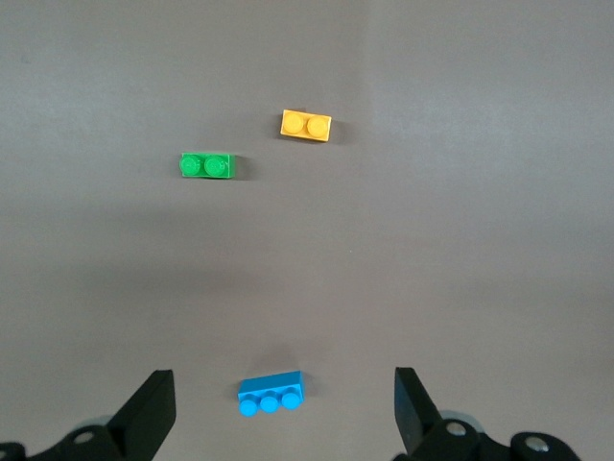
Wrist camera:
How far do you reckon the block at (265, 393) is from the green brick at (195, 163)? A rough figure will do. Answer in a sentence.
Taking depth into account, the block at (265, 393) and the green brick at (195, 163) are 14 inches apart.
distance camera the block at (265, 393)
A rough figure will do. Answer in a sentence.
By my estimate, the block at (265, 393) is 22 inches from the camera.
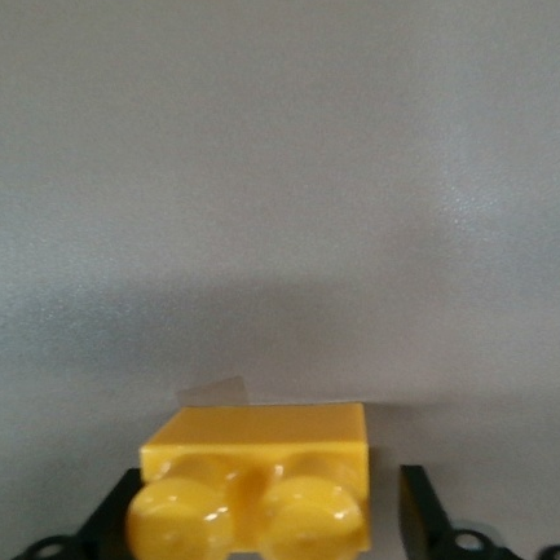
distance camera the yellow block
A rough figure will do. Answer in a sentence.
By my estimate, the yellow block is 5 inches from the camera.
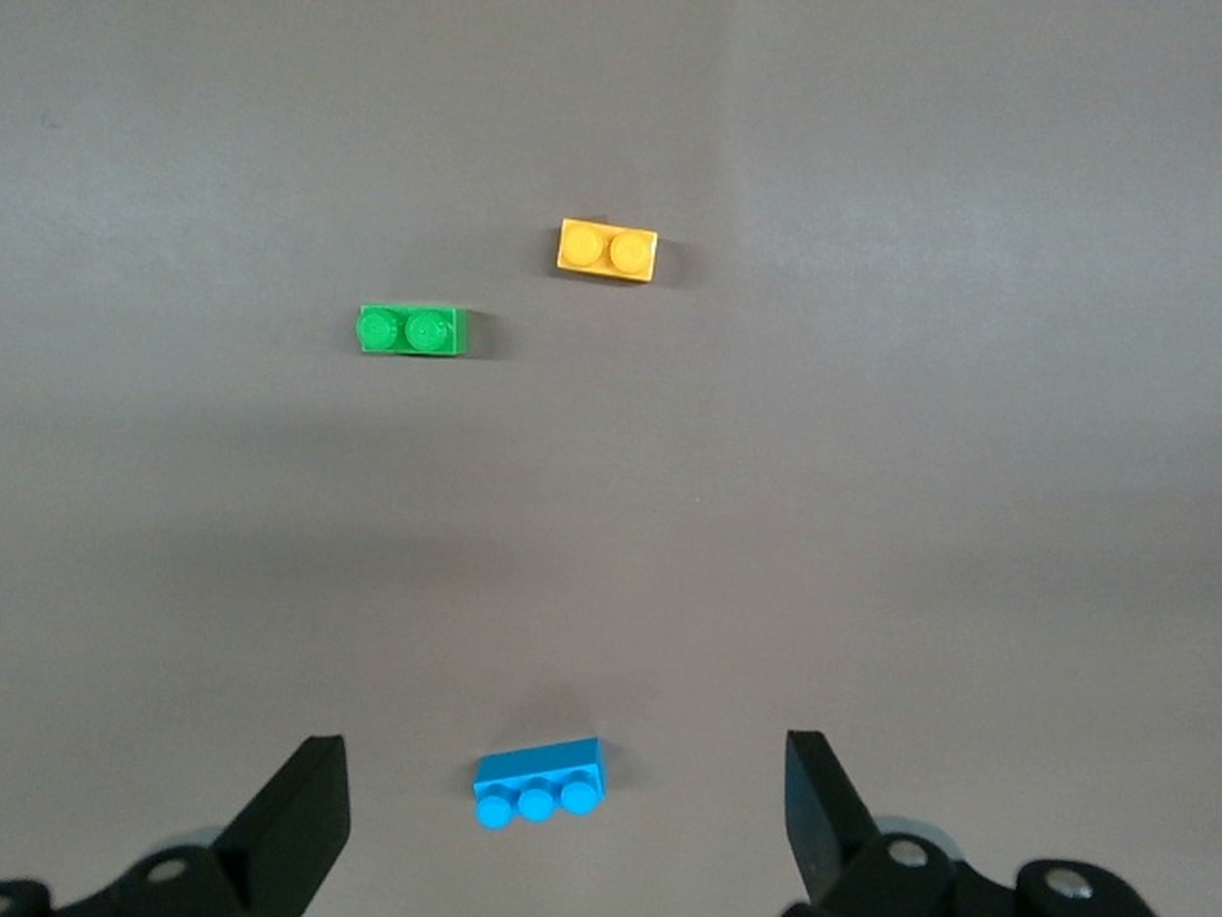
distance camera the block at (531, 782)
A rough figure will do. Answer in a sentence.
By my estimate, the block at (531, 782) is 22 inches from the camera.
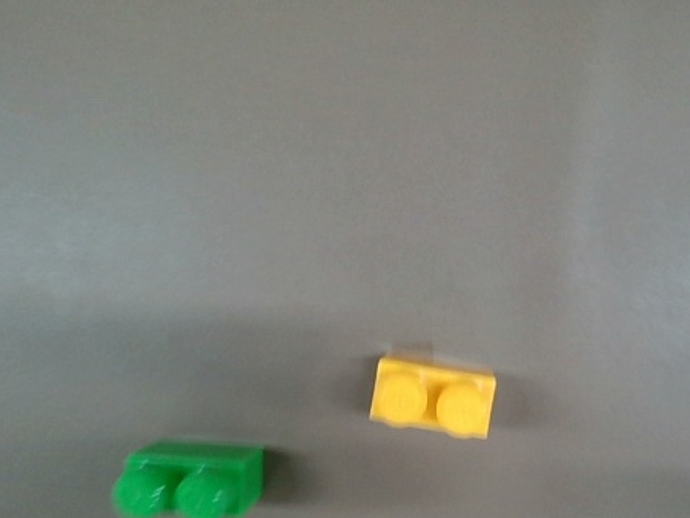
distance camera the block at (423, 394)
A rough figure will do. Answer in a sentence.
By my estimate, the block at (423, 394) is 12 inches from the camera.
